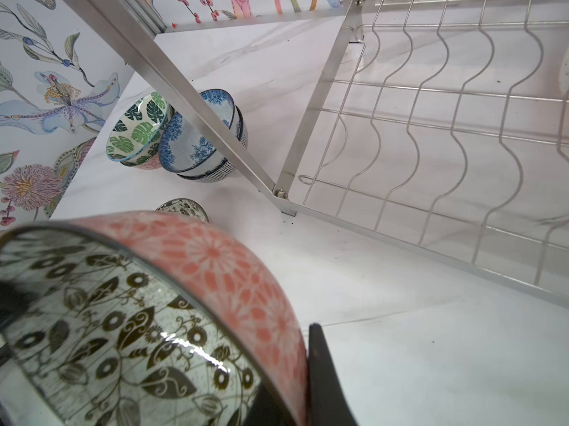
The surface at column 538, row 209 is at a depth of 19.9 cm.
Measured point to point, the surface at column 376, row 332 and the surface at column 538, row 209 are 17.7 cm apart.
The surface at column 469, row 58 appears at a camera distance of 25.6 cm.
